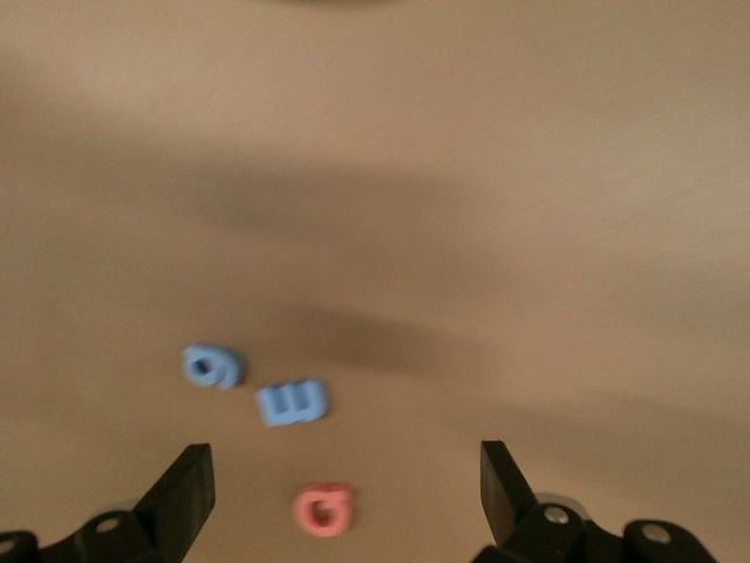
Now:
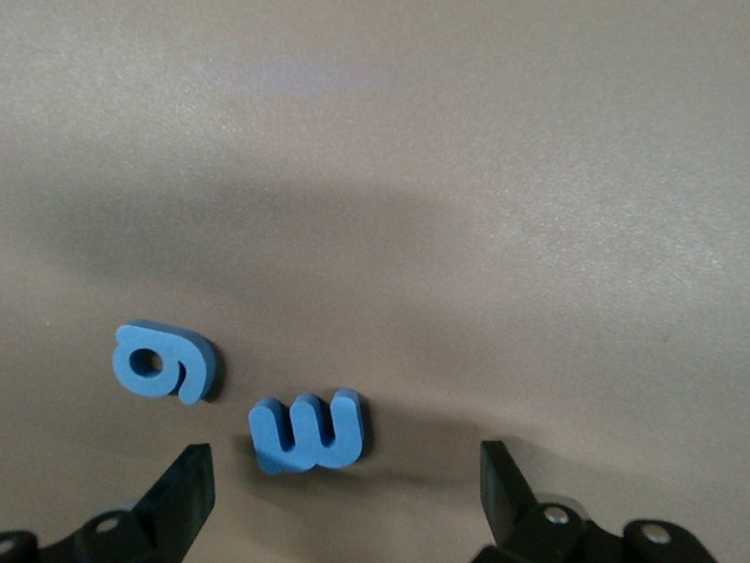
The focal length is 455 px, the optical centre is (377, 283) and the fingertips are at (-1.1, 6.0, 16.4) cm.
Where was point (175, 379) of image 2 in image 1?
[218, 375]
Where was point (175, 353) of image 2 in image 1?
[218, 360]
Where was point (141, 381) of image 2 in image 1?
[200, 377]
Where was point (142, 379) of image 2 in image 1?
[200, 376]
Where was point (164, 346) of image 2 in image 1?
[212, 357]
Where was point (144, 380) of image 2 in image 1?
[201, 377]
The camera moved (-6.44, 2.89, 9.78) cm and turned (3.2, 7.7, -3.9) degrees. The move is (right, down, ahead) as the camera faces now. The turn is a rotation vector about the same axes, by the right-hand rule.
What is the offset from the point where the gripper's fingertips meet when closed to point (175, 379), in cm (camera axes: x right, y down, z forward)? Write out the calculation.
In image 1: (218, 375)
Lens distortion: small
Corrected for the turn = (218, 375) rotated by (-3.2, -7.7, 3.9) degrees = (136, 394)
Shift in x = 136 - 175 = -39 px
Pixels from centre = 136 - 377 = -241 px
Depth = (focal length * move right - pixels from centre * move ahead) / shift = (455 * (-6.44) - (-241) * 9.78) / (-39) = (-2930.2 - (-2356.98)) / (-39) = -573.22 / (-39) = 14.7 cm
Right of the camera = (x - centre x) * depth / focal length = (175 - 377) * 14.7 / 455 = -6.5 cm
Down from the camera = (y - centre y) * depth / focal length = (379 - 283) * 14.7 / 455 = 3.1 cm
Offset = (right, down, depth) - fingertips = (-6.5, 3.1, 14.7) - (-1.1, 6.0, 16.4) = (-5.4, -2.9, -1.7) cm
Between the fingers? no
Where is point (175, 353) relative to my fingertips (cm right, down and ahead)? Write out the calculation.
In image 1: (218, 360)
Lens distortion: small
Corrected for the turn = (218, 360) rotated by (-3.2, -7.7, 3.9) degrees = (137, 378)
Shift in x = 137 - 175 = -38 px
Pixels from centre = 137 - 377 = -240 px
Depth = (focal length * move right - pixels from centre * move ahead) / shift = (455 * (-6.44) - (-240) * 9.78) / (-38) = (-2930.2 - (-2347.2)) / (-38) = -583 / (-38) = 15.3 cm
Right of the camera = (x - centre x) * depth / focal length = (175 - 377) * 15.3 / 455 = -6.8 cm
Down from the camera = (y - centre y) * depth / focal length = (353 - 283) * 15.3 / 455 = 2.4 cm
Offset = (right, down, depth) - fingertips = (-6.8, 2.4, 15.3) - (-1.1, 6.0, 16.4) = (-5.7, -3.6, -1.1) cm
Between the fingers? no
